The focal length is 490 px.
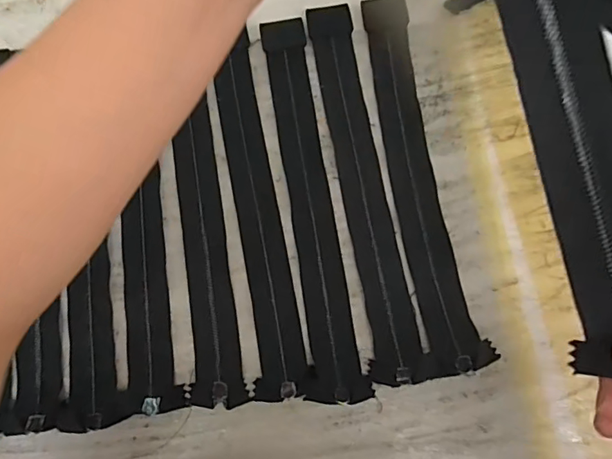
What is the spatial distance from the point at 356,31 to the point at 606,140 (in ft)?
0.81

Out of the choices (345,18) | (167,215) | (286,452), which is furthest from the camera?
(345,18)

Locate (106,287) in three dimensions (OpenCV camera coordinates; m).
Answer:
(-0.143, 0.042, 0.339)

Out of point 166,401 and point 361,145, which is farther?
point 361,145

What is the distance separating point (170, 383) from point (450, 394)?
0.609 ft

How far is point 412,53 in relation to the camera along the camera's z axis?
398 mm

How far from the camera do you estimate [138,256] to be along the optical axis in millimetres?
346

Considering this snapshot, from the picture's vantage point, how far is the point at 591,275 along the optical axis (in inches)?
8.34

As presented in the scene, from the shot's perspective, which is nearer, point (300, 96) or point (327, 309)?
point (327, 309)

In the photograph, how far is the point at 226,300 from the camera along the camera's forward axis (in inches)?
13.32

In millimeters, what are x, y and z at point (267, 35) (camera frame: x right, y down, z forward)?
(-32, -158, 396)

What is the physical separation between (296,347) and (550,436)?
16.9 centimetres

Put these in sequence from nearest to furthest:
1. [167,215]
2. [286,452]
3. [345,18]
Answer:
1. [286,452]
2. [167,215]
3. [345,18]

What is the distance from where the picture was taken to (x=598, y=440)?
12.70 inches

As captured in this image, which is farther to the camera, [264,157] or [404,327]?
[264,157]

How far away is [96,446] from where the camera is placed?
310mm

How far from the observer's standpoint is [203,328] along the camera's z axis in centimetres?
33.3

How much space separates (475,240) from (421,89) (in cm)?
12.5

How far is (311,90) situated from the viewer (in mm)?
387

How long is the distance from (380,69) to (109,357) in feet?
0.98

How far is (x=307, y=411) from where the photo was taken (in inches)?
12.63

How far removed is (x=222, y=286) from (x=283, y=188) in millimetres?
85

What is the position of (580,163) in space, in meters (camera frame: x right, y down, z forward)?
(0.109, -0.026, 0.206)
